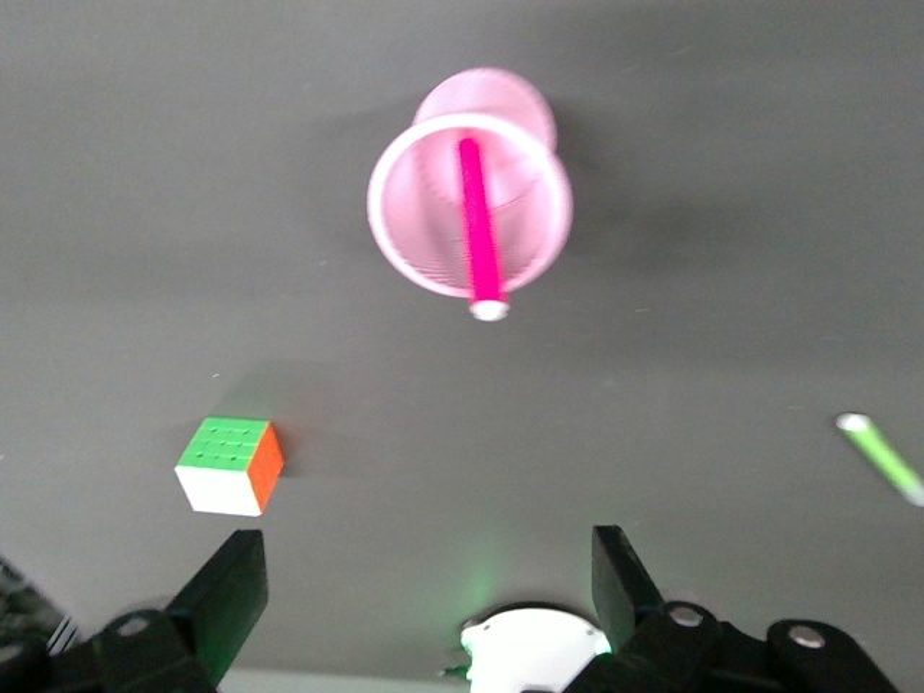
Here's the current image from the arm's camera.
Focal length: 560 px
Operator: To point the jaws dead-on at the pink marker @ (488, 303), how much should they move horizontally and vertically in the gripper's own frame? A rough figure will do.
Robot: 2 centimetres to the right; 8 centimetres up
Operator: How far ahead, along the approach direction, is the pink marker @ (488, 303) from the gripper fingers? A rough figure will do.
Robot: 10 centimetres
